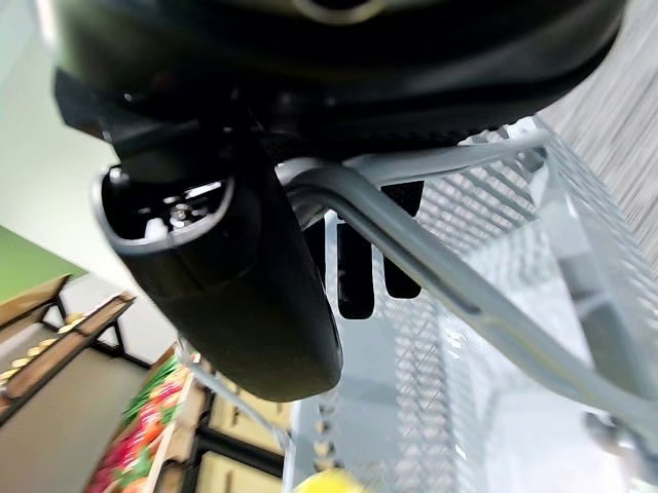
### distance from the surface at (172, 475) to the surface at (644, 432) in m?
0.982 m

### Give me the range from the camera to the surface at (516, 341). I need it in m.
0.086 m

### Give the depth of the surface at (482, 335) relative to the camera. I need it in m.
0.085 m

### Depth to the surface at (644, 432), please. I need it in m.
0.127 m

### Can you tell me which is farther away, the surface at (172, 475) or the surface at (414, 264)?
the surface at (172, 475)

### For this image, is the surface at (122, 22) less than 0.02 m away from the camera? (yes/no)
no

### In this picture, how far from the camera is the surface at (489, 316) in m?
0.080 m

